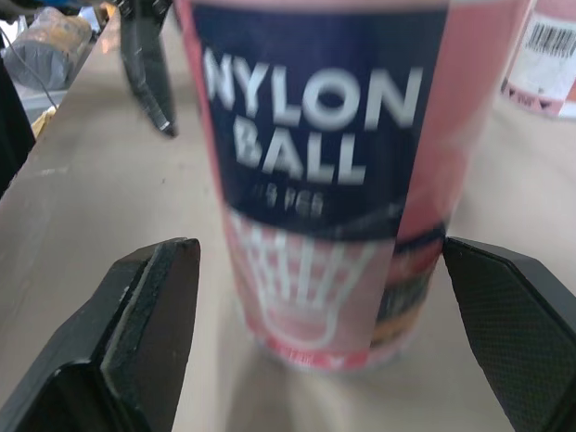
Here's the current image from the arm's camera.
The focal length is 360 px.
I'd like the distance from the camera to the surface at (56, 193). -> 16.3 cm
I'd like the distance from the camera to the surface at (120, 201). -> 15.8 cm
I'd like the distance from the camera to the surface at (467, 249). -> 8.6 cm
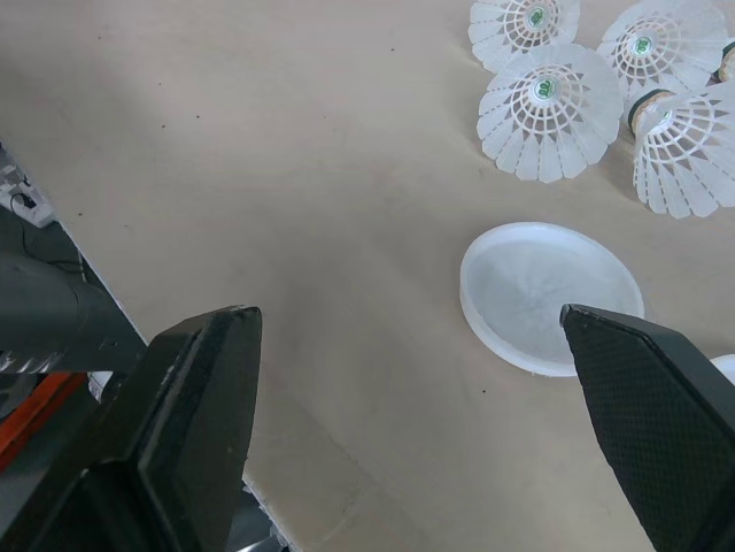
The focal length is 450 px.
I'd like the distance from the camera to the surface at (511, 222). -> 19.3 cm
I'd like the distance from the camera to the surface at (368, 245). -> 18.0 cm
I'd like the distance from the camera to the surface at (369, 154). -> 21.5 cm
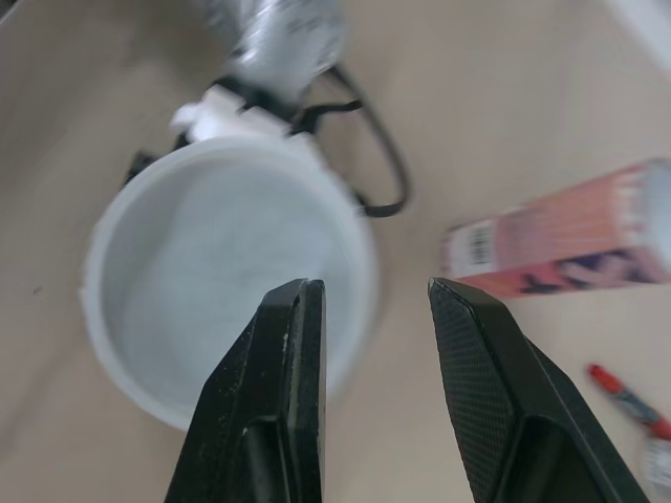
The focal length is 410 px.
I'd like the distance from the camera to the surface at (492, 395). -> 6.5 cm
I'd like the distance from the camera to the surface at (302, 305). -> 8.1 cm
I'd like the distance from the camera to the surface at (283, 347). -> 6.6 cm
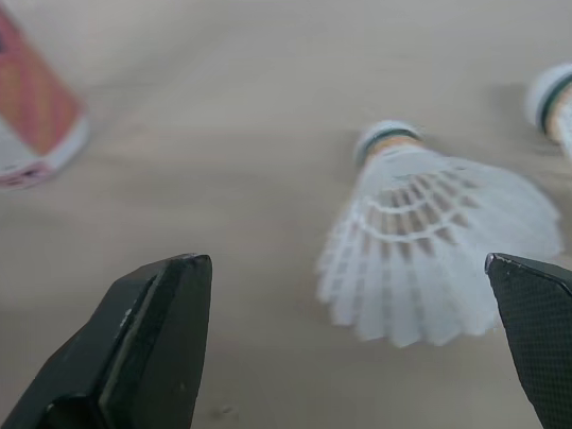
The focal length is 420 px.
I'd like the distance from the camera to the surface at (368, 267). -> 14.4 cm
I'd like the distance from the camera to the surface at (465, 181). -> 14.8 cm
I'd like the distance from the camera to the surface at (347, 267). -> 14.6 cm
